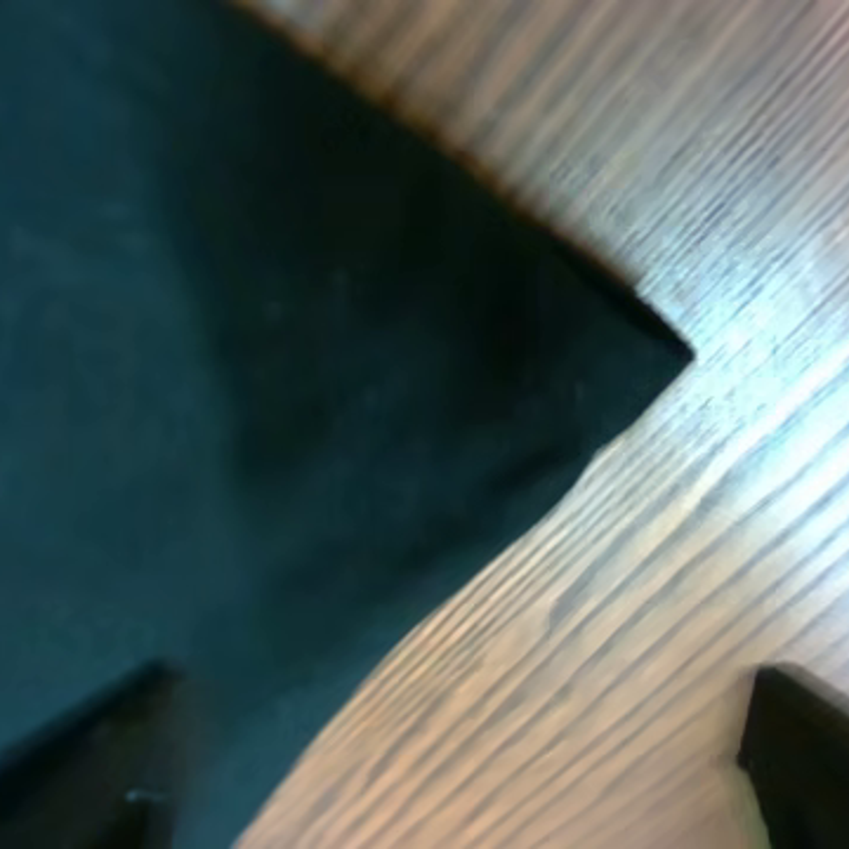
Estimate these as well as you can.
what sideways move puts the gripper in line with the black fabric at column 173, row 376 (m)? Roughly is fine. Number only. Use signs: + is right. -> -0.06
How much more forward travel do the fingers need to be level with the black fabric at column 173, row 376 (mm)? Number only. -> 64
